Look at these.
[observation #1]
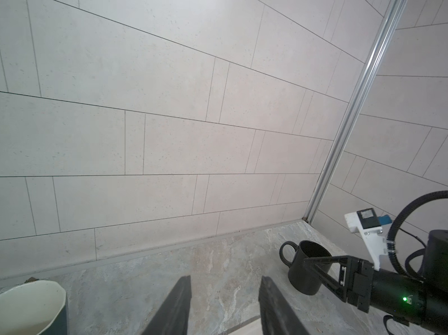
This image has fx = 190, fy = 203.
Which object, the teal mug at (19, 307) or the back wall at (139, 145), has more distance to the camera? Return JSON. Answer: {"value": "back wall"}
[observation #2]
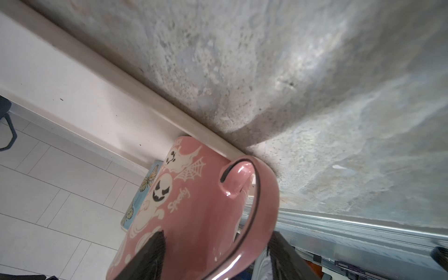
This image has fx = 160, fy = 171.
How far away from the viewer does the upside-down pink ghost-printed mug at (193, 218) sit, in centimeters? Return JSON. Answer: {"value_cm": 10.4}
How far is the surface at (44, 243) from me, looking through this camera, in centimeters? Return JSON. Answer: {"value_cm": 57.6}
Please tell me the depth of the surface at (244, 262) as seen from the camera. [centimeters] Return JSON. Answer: {"value_cm": 7.7}
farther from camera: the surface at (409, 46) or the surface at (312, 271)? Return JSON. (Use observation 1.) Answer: {"value": "surface at (409, 46)"}
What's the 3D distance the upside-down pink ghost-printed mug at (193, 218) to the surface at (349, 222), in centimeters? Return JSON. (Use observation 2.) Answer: {"value_cm": 17.9}
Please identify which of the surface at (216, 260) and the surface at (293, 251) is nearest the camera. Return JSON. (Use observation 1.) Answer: {"value": "surface at (216, 260)"}
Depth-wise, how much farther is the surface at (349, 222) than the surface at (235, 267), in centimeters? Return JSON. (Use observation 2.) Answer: {"value_cm": 9.6}
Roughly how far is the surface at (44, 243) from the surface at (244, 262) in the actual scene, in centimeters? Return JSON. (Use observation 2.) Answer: {"value_cm": 86.1}
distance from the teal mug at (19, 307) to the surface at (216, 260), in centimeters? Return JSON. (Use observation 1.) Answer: {"value_cm": 37.0}
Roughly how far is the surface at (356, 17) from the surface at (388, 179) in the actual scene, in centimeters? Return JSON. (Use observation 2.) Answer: {"value_cm": 9.6}
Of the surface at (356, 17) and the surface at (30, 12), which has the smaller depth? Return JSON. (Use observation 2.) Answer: {"value": "surface at (356, 17)"}
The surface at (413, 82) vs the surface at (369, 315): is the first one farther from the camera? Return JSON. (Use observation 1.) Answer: {"value": true}
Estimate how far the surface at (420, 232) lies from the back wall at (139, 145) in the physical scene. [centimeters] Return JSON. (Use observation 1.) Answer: {"value_cm": 81.5}
